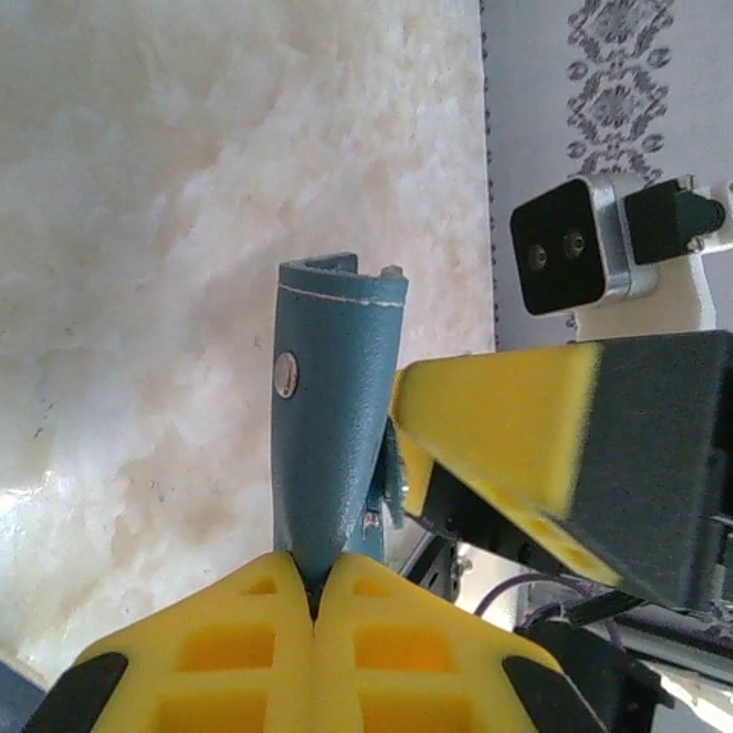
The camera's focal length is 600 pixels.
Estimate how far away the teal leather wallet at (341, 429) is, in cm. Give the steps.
True span ~ 1.6 cm
Edges: (271, 424), (383, 433)
Span in pixels = sqrt((383 - 271)**2 + (433 - 424)**2) = 112 px
Depth = focal length * true span / span in pixels = 600 * 1.6 / 112 = 8.6 cm
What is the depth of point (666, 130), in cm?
45.3
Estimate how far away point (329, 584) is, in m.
0.081
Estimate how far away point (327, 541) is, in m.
0.085
